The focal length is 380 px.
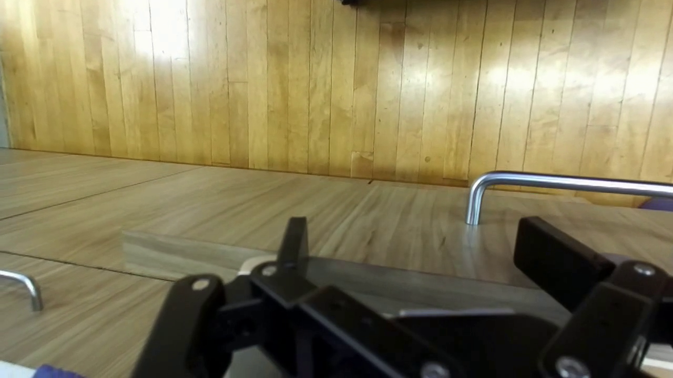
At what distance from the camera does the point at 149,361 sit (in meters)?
0.077

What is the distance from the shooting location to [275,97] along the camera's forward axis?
1.003 metres

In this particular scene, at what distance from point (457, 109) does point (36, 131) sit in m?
1.281

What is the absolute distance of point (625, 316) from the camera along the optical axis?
8.1 cm

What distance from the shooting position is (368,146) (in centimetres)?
96.5

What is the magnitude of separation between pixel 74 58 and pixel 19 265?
38.67 inches

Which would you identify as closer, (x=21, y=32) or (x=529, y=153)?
(x=529, y=153)

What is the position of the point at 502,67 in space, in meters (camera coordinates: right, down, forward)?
(0.361, -0.260, 0.856)

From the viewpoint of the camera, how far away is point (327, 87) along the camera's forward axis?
3.159 ft

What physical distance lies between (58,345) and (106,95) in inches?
41.54

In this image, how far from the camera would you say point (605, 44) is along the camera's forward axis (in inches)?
31.45

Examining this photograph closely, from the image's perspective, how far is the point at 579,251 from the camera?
0.404 ft

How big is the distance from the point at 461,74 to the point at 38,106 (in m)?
1.261

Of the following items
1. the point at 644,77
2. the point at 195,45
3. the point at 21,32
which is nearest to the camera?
the point at 644,77

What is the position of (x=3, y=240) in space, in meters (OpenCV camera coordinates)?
(-0.407, 0.067, 0.464)

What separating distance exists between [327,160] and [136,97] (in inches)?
23.38

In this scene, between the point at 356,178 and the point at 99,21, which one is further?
the point at 99,21

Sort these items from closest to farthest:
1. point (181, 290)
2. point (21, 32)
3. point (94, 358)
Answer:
point (181, 290)
point (94, 358)
point (21, 32)

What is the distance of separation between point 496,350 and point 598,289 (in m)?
0.030

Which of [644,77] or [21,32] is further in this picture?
[21,32]

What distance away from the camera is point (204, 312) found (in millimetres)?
94

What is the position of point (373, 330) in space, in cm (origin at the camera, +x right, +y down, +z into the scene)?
(0.7, 3.0, 7.9)

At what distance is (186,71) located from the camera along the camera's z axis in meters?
1.052
